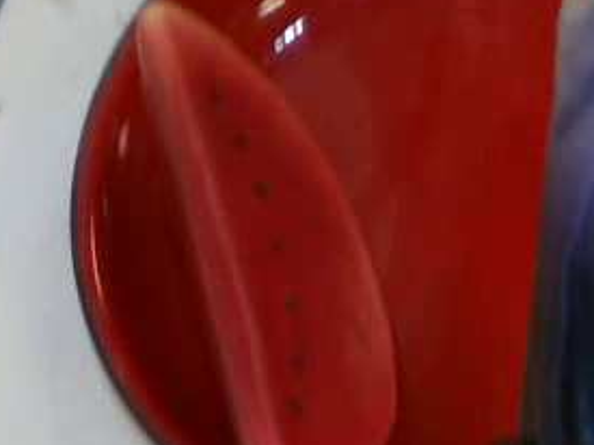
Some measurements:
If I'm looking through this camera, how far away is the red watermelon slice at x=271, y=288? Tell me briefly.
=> The red watermelon slice at x=271, y=288 sits 35.3 centimeters from the camera.
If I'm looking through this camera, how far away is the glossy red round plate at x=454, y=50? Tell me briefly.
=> The glossy red round plate at x=454, y=50 sits 44.0 centimeters from the camera.
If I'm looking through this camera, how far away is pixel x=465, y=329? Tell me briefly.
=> Pixel x=465, y=329 sits 40.2 centimeters from the camera.
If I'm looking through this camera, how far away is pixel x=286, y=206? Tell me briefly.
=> Pixel x=286, y=206 sits 37.8 centimeters from the camera.
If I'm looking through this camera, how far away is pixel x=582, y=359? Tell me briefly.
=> Pixel x=582, y=359 sits 15.1 centimeters from the camera.
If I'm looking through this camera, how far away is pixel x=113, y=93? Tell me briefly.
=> Pixel x=113, y=93 sits 41.8 centimeters from the camera.
